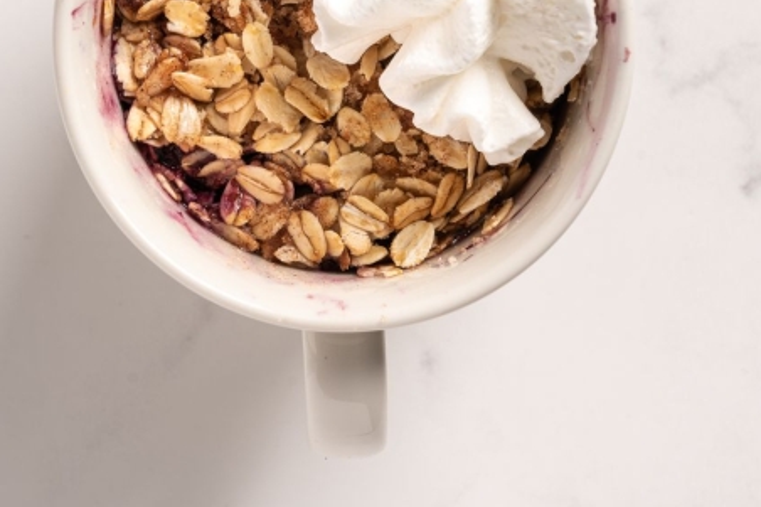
**Question:** Need the closer of the white mug located at x=317, y=293 and the surface at x=91, y=369 to the camera.
**Answer:** white mug located at x=317, y=293

**Question:** Looking at this photo, is the mug rim located at x=93, y=150 or the surface at x=504, y=322 farther from where the picture was taken?
**Answer:** surface at x=504, y=322

**Question:** What's the camera's distance to the dessert in mug located at x=347, y=34, in millimetres? No need to be exact.
**Answer:** 285

**Question:** Of the two, the surface at x=69, y=206 and the mug handle located at x=345, y=391, which is closest to the camera?
**Answer:** mug handle located at x=345, y=391

